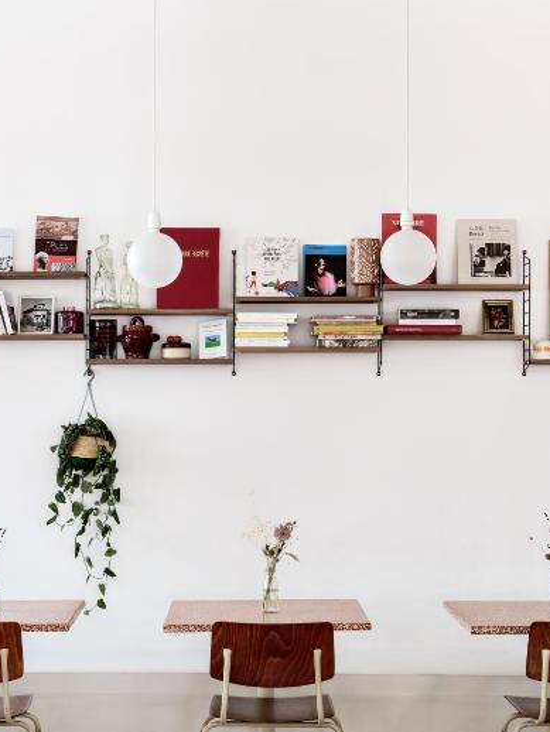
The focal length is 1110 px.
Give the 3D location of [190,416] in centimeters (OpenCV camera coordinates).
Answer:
(-37, 22, 488)

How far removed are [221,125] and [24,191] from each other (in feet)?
3.00

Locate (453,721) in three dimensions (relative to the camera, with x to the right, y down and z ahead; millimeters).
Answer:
(744, 1487, 4641)

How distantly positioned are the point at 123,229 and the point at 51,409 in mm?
850

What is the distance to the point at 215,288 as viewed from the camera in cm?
485

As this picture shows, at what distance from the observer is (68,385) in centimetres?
486

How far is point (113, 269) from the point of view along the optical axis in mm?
4841

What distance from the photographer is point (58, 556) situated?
4.82 meters

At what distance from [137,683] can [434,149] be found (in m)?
2.65

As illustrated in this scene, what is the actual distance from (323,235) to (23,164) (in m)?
1.36

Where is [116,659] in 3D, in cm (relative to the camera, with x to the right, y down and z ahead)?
(-69, 127, 479)

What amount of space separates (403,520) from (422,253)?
1.22m

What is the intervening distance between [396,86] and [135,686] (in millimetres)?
2837

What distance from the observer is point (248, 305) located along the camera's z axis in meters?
4.85

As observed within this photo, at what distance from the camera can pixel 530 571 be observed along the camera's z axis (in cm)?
485

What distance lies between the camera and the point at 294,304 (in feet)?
16.0

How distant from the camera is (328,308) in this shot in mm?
4903

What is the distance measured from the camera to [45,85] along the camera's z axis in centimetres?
491
